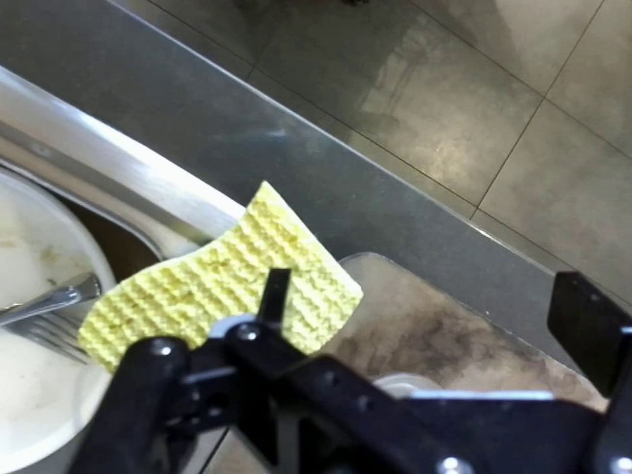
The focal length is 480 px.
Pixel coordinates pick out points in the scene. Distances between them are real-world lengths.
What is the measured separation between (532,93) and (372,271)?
42.60 inches

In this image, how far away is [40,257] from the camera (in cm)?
33.7

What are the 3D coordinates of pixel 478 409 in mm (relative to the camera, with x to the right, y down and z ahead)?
(31, 33, 91)

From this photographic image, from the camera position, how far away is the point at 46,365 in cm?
34.5

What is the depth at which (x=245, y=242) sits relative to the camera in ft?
0.68

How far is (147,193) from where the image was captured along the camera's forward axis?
0.22 metres

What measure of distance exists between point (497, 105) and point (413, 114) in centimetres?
20.5

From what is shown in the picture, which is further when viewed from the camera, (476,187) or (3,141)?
(476,187)

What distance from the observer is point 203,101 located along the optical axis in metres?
0.22

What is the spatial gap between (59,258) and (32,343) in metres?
0.06

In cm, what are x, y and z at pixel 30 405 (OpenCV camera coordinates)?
(-19.9, 11.8, 34.7)

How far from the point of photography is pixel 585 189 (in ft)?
3.89

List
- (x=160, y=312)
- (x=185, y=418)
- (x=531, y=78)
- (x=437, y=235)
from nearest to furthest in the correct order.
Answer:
(x=185, y=418) → (x=160, y=312) → (x=437, y=235) → (x=531, y=78)

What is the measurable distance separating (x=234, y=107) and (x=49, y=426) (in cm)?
26.7

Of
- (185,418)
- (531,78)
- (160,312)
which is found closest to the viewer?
(185,418)

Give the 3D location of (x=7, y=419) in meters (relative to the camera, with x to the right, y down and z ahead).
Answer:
(-0.214, 0.127, 0.345)

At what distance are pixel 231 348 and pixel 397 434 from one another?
0.159 ft

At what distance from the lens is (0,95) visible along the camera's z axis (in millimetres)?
207

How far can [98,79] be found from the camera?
0.697 feet

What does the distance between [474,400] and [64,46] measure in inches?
8.35

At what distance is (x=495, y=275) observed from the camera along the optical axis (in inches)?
9.69

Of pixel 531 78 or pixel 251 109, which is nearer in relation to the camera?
pixel 251 109
